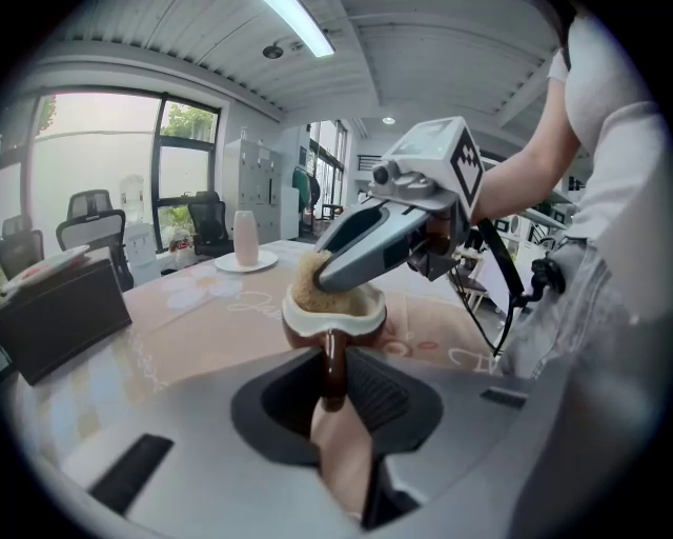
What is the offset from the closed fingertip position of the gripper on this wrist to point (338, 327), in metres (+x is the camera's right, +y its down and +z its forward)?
(-0.005, -0.008, 0.006)

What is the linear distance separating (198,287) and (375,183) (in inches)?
13.03

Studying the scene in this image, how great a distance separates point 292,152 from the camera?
2.92 m

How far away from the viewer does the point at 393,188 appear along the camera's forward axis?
0.455ft

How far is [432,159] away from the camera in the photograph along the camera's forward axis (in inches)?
3.64

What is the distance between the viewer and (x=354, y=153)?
461.2 centimetres

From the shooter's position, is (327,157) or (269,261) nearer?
(269,261)

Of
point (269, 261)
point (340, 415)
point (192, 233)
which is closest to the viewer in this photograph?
point (340, 415)

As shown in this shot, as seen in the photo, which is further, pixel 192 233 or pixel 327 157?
pixel 327 157

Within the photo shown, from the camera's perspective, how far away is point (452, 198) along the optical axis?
9.9 centimetres

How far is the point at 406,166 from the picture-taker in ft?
0.41

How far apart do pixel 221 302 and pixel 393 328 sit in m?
0.26

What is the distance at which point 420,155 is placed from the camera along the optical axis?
0.10 metres

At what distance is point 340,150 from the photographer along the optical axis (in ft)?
14.70

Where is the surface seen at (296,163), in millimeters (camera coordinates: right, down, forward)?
(-812, -2275, 3008)

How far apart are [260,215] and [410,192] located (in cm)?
257.7

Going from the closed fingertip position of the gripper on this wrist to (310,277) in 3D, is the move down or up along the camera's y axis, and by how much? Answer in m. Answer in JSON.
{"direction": "up", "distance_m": 0.047}

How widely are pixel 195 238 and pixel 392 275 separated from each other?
219.8 centimetres

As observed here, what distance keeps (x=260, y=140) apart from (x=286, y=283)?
9.264ft

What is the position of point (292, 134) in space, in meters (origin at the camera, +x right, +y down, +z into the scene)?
(-0.877, -2.903, 2.749)

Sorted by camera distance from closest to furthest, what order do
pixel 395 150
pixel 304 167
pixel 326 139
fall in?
pixel 395 150, pixel 304 167, pixel 326 139

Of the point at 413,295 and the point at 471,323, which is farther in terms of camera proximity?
the point at 413,295

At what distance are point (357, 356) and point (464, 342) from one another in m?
0.19

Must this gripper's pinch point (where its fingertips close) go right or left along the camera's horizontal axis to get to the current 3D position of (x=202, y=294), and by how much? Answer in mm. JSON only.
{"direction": "left", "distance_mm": 232}

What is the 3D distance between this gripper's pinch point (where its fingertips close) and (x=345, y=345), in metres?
0.005

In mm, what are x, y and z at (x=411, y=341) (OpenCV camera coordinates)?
(98, 91, 178)

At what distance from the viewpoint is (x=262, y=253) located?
42.9 centimetres
